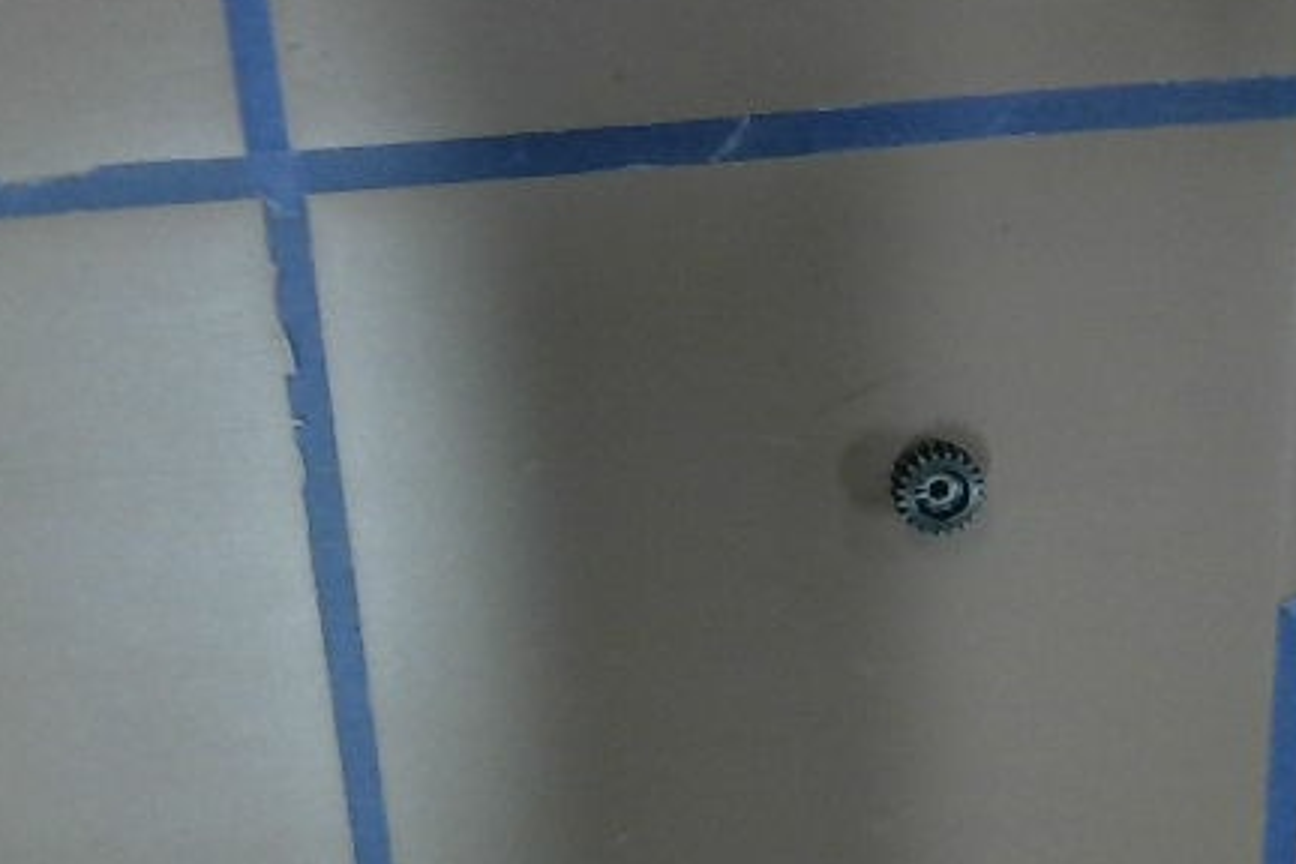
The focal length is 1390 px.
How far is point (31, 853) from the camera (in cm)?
36.5
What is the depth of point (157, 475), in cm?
33.6
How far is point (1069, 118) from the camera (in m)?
0.32
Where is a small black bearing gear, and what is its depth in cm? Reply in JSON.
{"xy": [934, 475], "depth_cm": 33.5}
